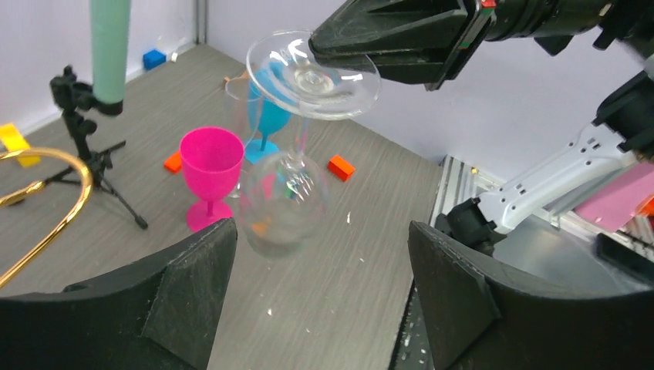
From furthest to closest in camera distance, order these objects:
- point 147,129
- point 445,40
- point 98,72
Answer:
point 147,129 > point 98,72 > point 445,40

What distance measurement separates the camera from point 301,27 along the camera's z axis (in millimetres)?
774

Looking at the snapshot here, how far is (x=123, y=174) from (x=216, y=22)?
0.500m

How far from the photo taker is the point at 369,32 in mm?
179

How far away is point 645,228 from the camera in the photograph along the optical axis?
88.4 centimetres

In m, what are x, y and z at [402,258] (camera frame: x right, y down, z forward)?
(0.139, 0.134, 0.616)

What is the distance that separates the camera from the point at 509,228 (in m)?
0.509

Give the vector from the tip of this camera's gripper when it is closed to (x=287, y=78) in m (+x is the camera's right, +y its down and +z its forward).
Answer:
(-0.016, -0.072, 0.016)

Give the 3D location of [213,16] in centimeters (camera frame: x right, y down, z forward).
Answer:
(-29.1, -43.4, 84.8)

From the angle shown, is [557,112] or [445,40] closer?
[445,40]

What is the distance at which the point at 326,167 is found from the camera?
2.328 feet

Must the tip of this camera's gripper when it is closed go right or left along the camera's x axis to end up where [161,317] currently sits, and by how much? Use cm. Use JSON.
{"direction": "left", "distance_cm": 3.8}

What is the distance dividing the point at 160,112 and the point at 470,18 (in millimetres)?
661

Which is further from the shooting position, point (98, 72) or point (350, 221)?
point (350, 221)

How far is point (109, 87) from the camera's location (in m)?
0.379

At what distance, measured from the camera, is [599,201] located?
0.798 metres

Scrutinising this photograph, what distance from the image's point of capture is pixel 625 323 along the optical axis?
0.147 feet

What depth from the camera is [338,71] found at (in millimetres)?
177

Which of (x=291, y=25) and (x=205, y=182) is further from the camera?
(x=291, y=25)

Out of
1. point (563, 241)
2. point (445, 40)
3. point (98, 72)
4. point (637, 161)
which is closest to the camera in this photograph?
point (445, 40)

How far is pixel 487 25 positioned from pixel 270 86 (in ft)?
0.399

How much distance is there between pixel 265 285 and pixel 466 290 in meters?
0.463

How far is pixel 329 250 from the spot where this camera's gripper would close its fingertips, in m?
0.444

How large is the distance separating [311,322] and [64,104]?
0.435 metres

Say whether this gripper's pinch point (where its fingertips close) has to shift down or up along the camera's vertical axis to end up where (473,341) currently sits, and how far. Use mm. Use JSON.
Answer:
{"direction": "down", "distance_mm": 21}

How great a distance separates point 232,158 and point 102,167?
20.6 cm

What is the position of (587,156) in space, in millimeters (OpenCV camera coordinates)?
(349, -39, 442)
